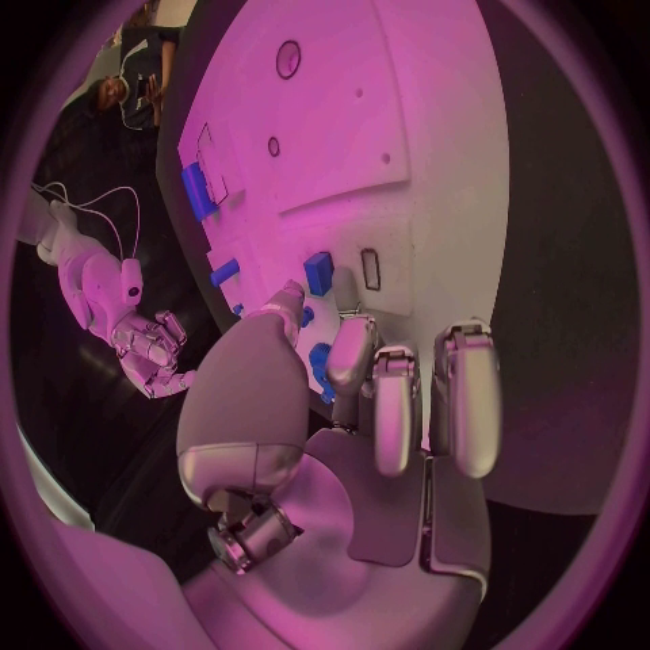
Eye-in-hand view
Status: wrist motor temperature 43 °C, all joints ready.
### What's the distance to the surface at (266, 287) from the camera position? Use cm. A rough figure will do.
23cm

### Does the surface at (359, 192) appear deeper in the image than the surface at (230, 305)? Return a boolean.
False

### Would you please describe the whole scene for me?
A robot hand with metallic fingers reaches over a pale table with white panels that have outlined shapes and holes, and several blue pieces lie nearby. Another robotic hand is visible on the left, and a person is in the background at the upper left. The view is round with dark corners and has a pink tint.

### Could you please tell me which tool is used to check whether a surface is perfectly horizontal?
A spirit level

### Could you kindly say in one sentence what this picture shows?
A robotic hand is working with blue pieces at a pale table, with a second robotic hand off to the left.

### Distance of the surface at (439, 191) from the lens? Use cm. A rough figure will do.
8cm

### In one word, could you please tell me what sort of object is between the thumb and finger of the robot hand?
Block

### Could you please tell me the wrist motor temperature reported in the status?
The wrist motor temperature is 43 °C.

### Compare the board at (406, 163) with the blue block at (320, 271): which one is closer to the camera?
The board

